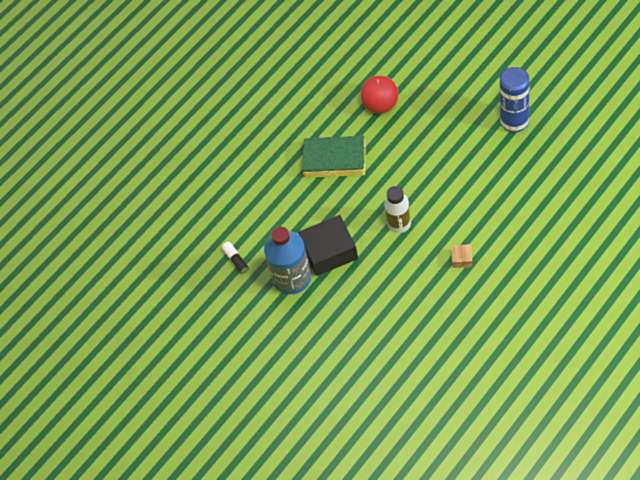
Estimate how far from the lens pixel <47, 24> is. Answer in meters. 2.86 m
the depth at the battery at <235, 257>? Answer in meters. 2.48 m
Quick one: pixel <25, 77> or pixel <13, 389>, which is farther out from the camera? Pixel <25, 77>
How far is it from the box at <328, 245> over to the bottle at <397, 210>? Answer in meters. 0.14 m
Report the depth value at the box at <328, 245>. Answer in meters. 2.44 m
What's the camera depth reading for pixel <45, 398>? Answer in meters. 2.40 m
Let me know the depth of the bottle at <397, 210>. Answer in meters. 2.43 m
